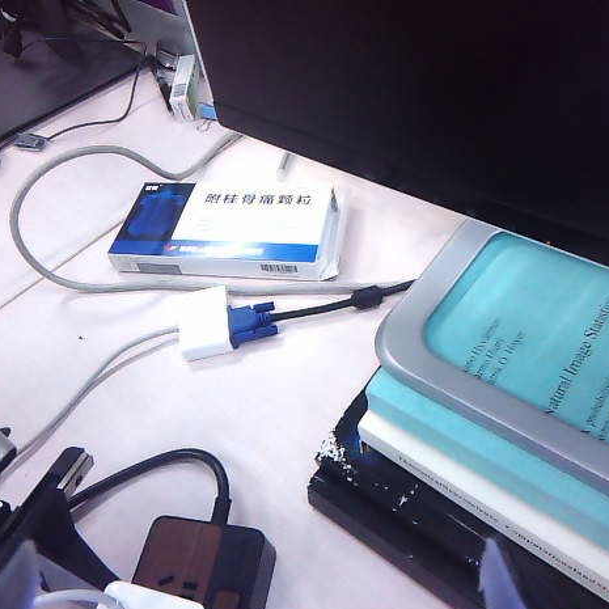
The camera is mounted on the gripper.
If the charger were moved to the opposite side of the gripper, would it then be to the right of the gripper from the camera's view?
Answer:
Yes
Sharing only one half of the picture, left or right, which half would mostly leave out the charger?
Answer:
Right
